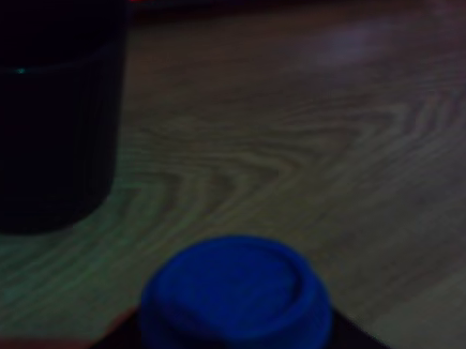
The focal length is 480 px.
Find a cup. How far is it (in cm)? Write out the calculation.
Position in the image: (235, 315)
Edge pixels: (141, 335), (329, 335)
Size in pixels = 329 - 141 = 188 px
True size: about 3.4 cm
Distance = focal length * true size / size in pixels = 480 * 3.4 / 188 = 8.7 cm
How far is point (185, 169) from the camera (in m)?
0.262
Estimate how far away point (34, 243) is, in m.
0.218
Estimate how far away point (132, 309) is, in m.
0.209
